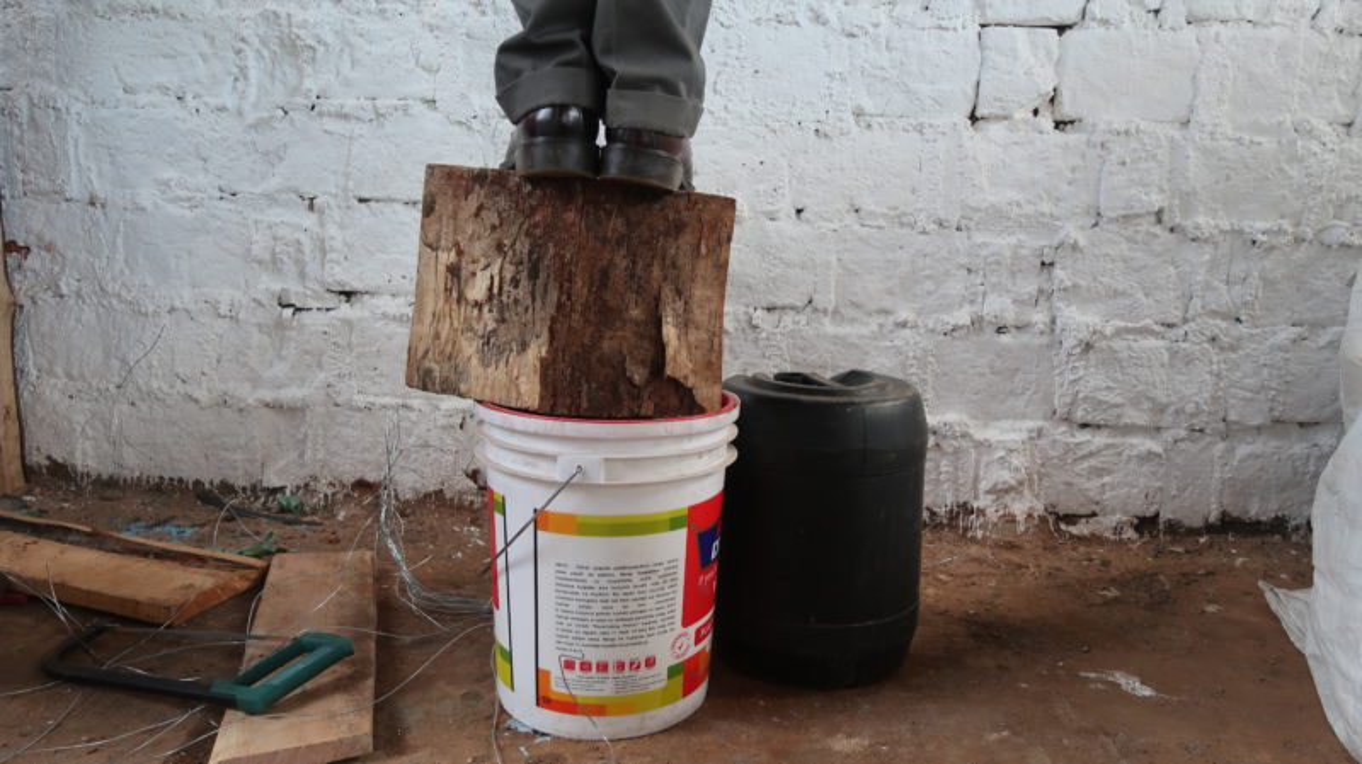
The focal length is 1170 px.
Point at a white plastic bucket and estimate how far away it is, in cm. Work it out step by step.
Position in the image: (603, 567)
Edge pixels: (596, 737), (610, 421)
Span in the image = √((610 − 596)² + (737 − 421)²) = 316 px
True span ≈ 37.4 cm
Depth = focal length × true span / span in the image = 1170 × 37.4 / 316 = 138.5 cm
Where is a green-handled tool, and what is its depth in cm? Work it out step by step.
Position in the image: (227, 691)
Edge pixels: (43, 667), (353, 650)
Span in the image = √((353 − 43)² + (667 − 650)²) = 310 px
True span ≈ 38.2 cm
Depth = focal length × true span / span in the image = 1170 × 38.2 / 310 = 144.2 cm
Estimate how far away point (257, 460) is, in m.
2.232
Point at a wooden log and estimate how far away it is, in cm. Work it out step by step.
Position in the image: (571, 295)
Edge pixels: (417, 274), (721, 315)
Span in the image = √((721 − 417)² + (315 − 274)²) = 307 px
True span ≈ 35.8 cm
Depth = focal length × true span / span in the image = 1170 × 35.8 / 307 = 136.4 cm
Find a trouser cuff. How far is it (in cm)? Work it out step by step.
Position in the image: (550, 92)
Edge pixels: (497, 99), (600, 85)
Span in the image = √((600 − 497)² + (99 − 85)²) = 104 px
True span ≈ 11.6 cm
Depth = focal length × true span / span in the image = 1170 × 11.6 / 104 = 130.5 cm
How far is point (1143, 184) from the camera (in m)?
2.079
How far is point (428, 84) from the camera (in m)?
2.100
